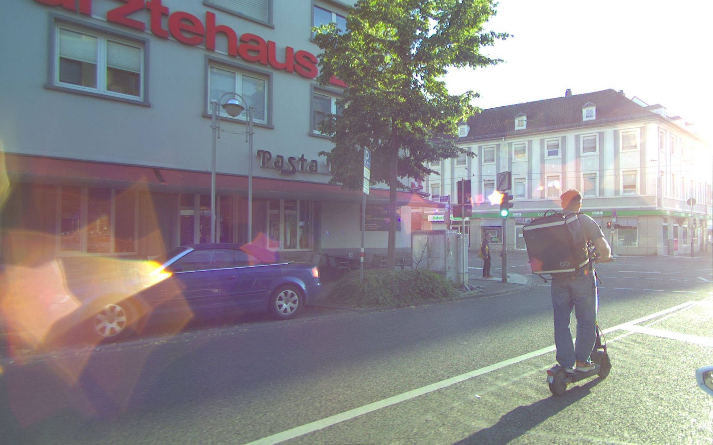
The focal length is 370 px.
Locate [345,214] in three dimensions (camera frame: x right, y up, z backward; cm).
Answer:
(-48, 36, -1307)

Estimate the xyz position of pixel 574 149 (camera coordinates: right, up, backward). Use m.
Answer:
(19.88, 6.75, -33.75)

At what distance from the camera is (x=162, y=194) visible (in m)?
9.64

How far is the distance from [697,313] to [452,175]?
33504 millimetres

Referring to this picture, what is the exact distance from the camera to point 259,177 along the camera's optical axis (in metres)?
10.9

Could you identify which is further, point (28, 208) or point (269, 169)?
point (269, 169)

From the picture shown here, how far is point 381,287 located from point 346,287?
774 mm

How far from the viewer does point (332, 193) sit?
34.5 ft

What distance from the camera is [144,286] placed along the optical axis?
17.8 ft

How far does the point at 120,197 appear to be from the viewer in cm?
1336

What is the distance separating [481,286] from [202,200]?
53.2 ft

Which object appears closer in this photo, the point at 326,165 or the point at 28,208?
the point at 28,208

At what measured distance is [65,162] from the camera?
8.02 meters

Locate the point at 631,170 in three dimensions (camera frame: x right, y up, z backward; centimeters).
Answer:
(2346, 458, -3157)

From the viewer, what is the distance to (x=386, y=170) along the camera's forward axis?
36.0 ft

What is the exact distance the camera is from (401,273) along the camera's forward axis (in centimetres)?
874

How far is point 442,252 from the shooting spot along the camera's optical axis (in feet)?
33.9

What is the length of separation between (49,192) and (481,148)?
3643 centimetres

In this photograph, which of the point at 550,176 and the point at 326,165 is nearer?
the point at 326,165

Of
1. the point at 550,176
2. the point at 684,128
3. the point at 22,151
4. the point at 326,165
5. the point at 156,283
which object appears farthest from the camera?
the point at 684,128

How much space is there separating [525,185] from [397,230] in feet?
86.2

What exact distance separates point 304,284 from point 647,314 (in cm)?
642

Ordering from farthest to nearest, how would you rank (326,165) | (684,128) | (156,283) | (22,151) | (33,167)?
(684,128), (326,165), (22,151), (33,167), (156,283)
